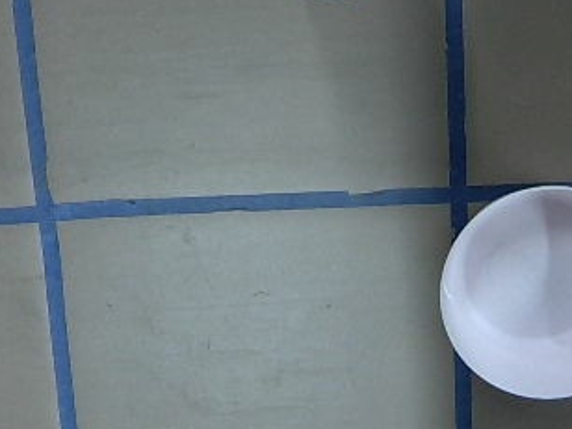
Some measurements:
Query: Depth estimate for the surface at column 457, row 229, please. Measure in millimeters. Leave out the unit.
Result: 500
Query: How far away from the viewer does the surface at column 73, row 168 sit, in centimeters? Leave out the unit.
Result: 51
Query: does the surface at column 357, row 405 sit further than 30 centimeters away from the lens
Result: yes
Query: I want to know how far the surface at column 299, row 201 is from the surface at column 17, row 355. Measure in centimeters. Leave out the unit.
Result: 19
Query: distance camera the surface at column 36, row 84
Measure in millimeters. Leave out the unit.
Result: 502
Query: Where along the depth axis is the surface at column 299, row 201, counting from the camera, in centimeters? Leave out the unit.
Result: 50
